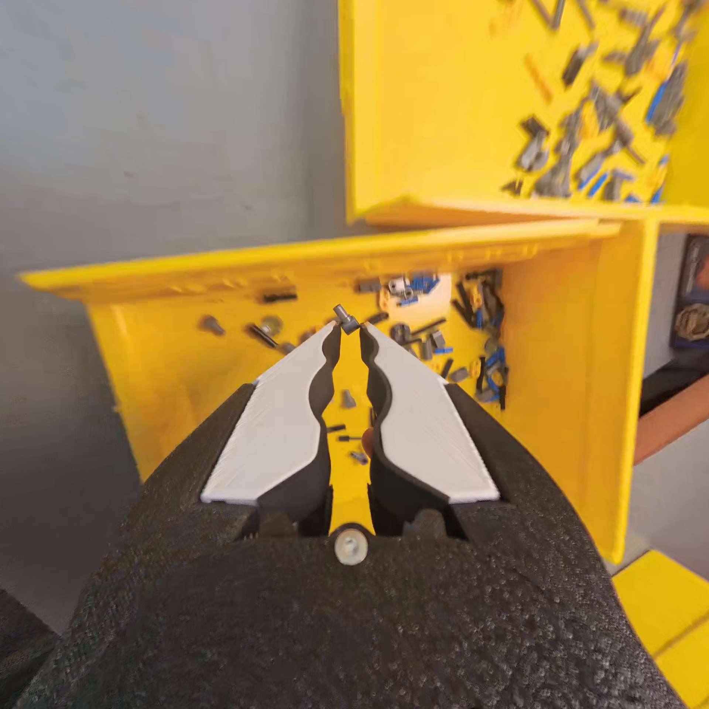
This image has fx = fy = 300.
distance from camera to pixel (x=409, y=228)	22.9 cm
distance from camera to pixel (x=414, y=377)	9.8 cm
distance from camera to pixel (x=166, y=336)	20.1 cm
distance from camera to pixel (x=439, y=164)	21.9 cm
